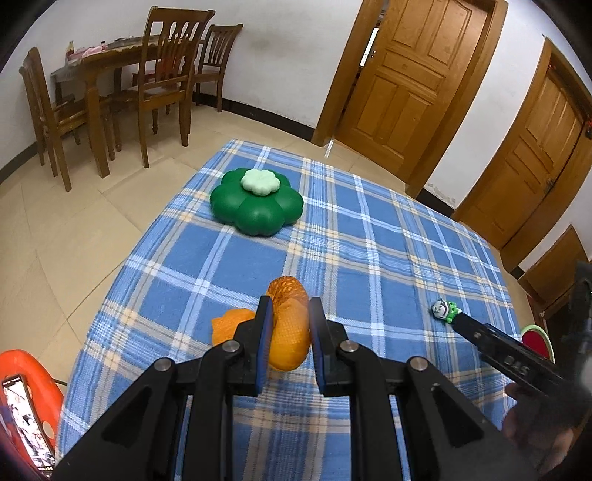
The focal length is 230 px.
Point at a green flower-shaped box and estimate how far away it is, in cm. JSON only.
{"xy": [254, 214], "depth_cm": 20.5}
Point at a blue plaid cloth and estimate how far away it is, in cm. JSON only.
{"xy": [377, 254], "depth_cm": 24.6}
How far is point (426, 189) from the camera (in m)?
1.562
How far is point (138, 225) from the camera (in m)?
0.855
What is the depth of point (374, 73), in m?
1.416
